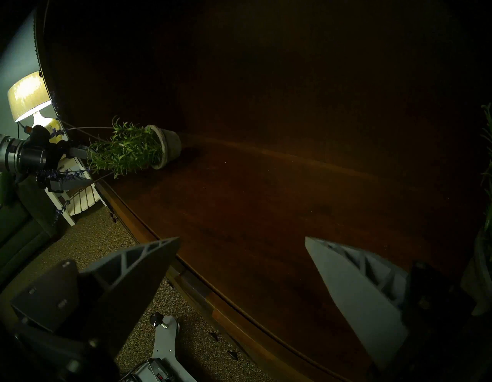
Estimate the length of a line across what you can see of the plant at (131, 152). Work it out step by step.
Real span ≈ 14.3 cm
Edge pixels: (93, 143), (160, 159)
Apparent span = √((160 − 93)² + (159 − 143)²) = 69 px
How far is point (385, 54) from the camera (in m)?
0.193
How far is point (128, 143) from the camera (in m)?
0.343
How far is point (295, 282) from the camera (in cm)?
18.2
